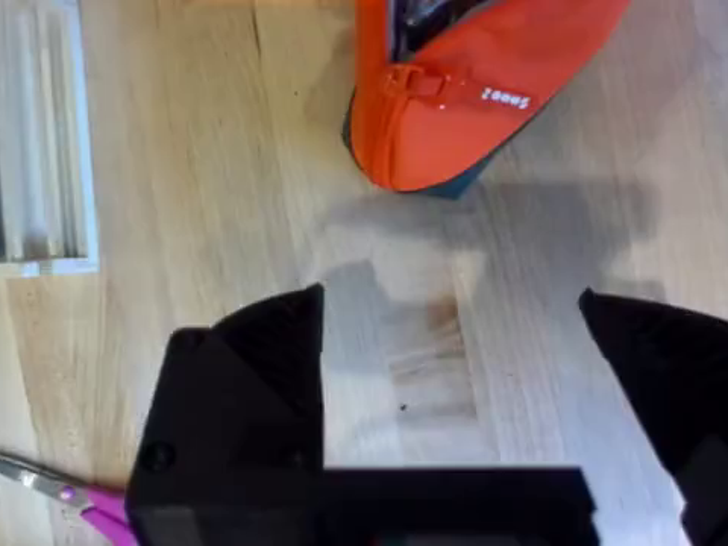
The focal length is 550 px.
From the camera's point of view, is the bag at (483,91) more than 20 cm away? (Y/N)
Y

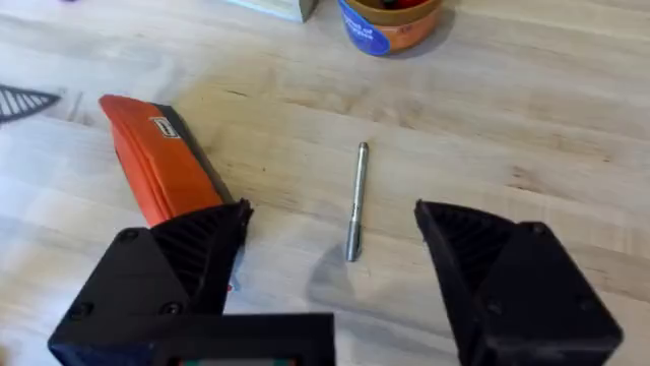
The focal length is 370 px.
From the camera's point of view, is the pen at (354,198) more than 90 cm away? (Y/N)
N

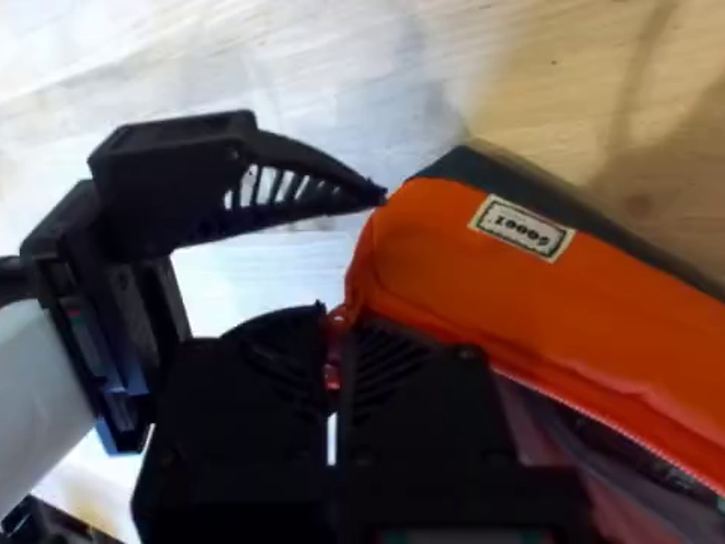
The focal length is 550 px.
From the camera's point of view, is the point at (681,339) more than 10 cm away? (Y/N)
Y

